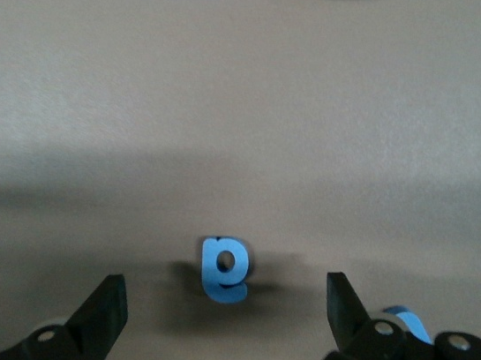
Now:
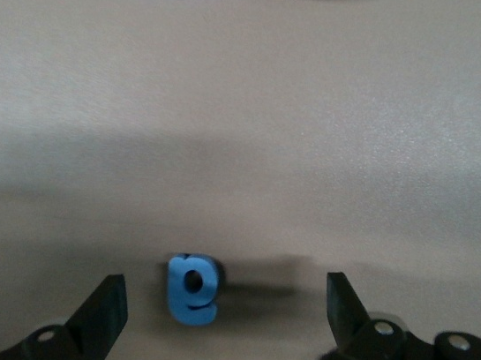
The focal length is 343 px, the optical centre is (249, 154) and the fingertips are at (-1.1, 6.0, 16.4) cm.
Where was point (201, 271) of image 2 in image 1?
[234, 251]
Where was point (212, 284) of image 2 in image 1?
[244, 264]
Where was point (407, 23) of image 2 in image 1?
[415, 21]
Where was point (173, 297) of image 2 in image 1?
[206, 276]
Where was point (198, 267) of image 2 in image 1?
[230, 248]
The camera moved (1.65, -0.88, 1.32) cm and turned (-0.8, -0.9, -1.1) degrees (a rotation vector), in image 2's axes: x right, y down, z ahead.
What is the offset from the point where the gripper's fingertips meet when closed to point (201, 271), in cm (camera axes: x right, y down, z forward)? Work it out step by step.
In image 1: (234, 251)
Lens distortion: small
Without the rotation = (234, 251) rotated by (0.8, 0.9, 1.1) degrees = (238, 246)
Parallax in x = 238 - 201 = 37 px
Pixels from centre = 238 - 249 = -11 px
Depth = (focal length * move right - pixels from centre * move ahead) / parallax = (343 * 1.65 - (-11) * 1.32) / 37 = (565.95 - (-14.52)) / 37 = 580.47 / 37 = 15.7 cm
Right of the camera = (x - centre x) * depth / focal length = (201 - 249) * 15.7 / 343 = -2.2 cm
Down from the camera = (y - centre y) * depth / focal length = (271 - 154) * 15.7 / 343 = 5.4 cm
From the fingertips = (right, down, depth) - fingertips = (-2.2, 5.4, 15.7) - (-1.1, 6.0, 16.4) = (-1.1, -0.6, -0.7) cm
Between the fingers? yes
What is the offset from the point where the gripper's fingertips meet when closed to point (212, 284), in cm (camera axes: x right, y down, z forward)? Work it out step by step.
In image 1: (244, 264)
Lens distortion: small
Without the rotation = (244, 264) rotated by (0.8, 0.9, 1.1) degrees = (247, 259)
Parallax in x = 247 - 212 = 35 px
Pixels from centre = 247 - 249 = -2 px
Depth = (focal length * move right - pixels from centre * move ahead) / parallax = (343 * 1.65 - (-2) * 1.32) / 35 = (565.95 - (-2.64)) / 35 = 568.59 / 35 = 16.2 cm
Right of the camera = (x - centre x) * depth / focal length = (212 - 249) * 16.2 / 343 = -1.7 cm
Down from the camera = (y - centre y) * depth / focal length = (284 - 154) * 16.2 / 343 = 6.1 cm
From the fingertips = (right, down, depth) - fingertips = (-1.7, 6.1, 16.2) - (-1.1, 6.0, 16.4) = (-0.6, 0.1, -0.2) cm
Between the fingers? yes
